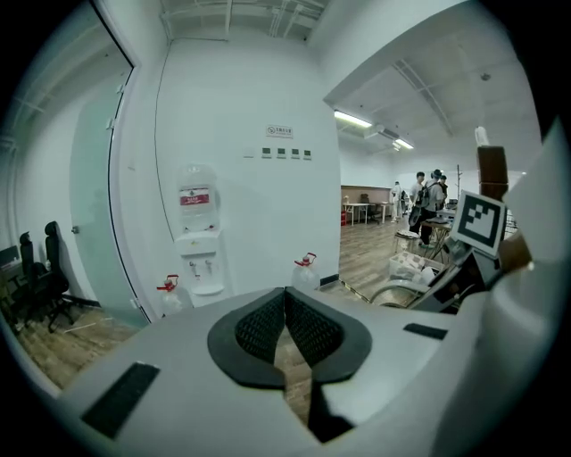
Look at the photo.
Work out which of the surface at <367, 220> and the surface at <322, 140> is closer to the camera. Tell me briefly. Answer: the surface at <322, 140>
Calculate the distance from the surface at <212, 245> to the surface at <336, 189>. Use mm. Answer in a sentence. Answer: They're about 1221 millimeters apart.
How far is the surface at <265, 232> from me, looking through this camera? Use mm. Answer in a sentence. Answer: I'd say 1144 millimeters.
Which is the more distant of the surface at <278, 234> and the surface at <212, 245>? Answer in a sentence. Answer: That would be the surface at <278, 234>.
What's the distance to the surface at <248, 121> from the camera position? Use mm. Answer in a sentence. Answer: Its depth is about 930 millimeters.
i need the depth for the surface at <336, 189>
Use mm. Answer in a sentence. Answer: The surface at <336, 189> sits about 1308 millimeters away.
